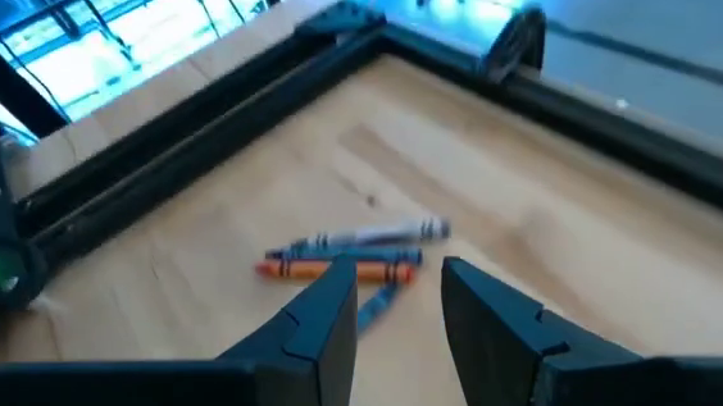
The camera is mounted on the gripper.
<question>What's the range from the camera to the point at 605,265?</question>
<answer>around 20.0 centimetres</answer>
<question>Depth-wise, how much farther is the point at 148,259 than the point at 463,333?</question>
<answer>around 18.4 centimetres</answer>
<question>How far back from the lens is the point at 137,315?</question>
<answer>around 24.6 centimetres</answer>
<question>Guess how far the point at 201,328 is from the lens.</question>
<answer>around 23.0 centimetres</answer>
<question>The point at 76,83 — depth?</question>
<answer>around 240.9 centimetres</answer>
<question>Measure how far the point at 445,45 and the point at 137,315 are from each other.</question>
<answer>around 28.1 centimetres</answer>
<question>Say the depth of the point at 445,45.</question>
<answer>around 31.8 centimetres</answer>
